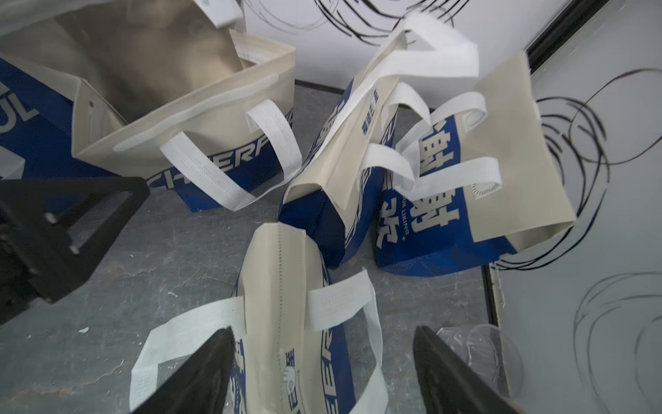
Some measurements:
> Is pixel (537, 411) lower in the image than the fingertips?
yes
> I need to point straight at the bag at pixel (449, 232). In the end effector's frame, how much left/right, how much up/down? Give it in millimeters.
140 millimeters to the right and 54 millimeters down
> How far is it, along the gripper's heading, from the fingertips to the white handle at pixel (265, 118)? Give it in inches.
7.2 inches
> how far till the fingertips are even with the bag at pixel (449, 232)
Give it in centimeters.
16.1 centimeters
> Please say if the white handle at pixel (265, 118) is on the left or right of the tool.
left
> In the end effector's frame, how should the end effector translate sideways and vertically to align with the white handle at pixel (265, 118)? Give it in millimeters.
62 millimeters to the left and 57 millimeters up
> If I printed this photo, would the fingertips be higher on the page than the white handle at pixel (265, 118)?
no
